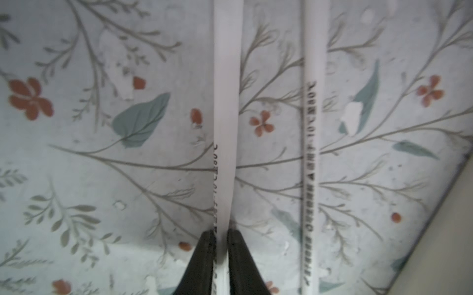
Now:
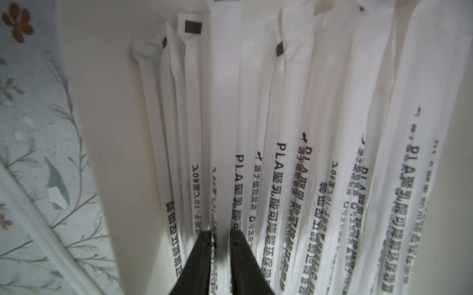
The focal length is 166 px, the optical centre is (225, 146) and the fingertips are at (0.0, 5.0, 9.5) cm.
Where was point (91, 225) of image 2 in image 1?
[363, 167]
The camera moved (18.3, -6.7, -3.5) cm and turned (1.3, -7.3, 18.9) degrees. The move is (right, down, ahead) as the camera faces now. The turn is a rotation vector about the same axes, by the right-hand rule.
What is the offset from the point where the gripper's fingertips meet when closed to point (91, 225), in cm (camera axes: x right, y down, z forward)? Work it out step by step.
Same point in image 1: (363, 167)
Lens distortion: small
With the camera's turn undone = (363, 167) rotated by (-1.3, 7.3, -18.9) degrees = (403, 118)
Parallax in x = 403 − 91 = 312 px
Pixels from centre = 403 − 225 = 178 px
Depth = (focal length × move right − pixels from centre × move ahead) ÷ parallax = (166 × 18.3 − 178 × (-3.5)) ÷ 312 = (3037.8 − (-623)) ÷ 312 = 3660.8 ÷ 312 = 11.7 cm
Right of the camera ≈ -9.5 cm
Down from the camera ≈ 5.3 cm
From the fingertips = (right, down, depth) − fingertips = (-9.5, 5.3, 11.7) − (0.0, 5.0, 9.5) = (-9.5, 0.3, 2.2) cm
Would closing now pinch that exact spot? no
